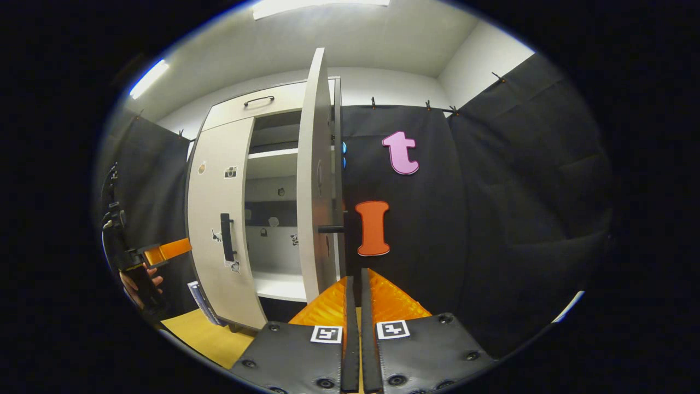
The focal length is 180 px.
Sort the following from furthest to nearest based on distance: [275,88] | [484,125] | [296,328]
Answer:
[484,125], [275,88], [296,328]

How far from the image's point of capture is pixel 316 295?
159 mm

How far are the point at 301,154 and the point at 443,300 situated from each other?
103.4cm

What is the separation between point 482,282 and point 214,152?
1.27m

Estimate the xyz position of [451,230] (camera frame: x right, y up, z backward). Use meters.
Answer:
(0.528, -0.172, -0.806)

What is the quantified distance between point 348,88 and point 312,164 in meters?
1.86

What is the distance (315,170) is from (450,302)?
3.427 ft

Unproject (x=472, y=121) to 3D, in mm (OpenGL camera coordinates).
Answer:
(756, 561, -790)

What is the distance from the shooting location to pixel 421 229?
32.03 inches

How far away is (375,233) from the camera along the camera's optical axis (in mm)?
810

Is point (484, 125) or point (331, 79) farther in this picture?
point (484, 125)

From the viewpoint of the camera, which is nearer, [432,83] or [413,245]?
[413,245]

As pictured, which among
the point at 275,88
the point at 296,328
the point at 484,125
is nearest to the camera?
the point at 296,328

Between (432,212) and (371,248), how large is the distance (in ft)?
1.22

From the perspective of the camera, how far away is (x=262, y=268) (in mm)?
642

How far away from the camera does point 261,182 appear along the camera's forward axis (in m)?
0.70

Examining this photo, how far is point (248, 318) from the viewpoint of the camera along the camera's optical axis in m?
0.36

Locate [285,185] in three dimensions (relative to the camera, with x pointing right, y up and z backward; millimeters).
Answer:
(-278, 74, -701)

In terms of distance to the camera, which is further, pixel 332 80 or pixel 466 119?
pixel 466 119

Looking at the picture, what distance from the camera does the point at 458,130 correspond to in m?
0.92

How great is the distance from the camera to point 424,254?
790mm

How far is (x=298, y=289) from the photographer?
47.0 centimetres

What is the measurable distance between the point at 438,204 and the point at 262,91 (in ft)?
3.20
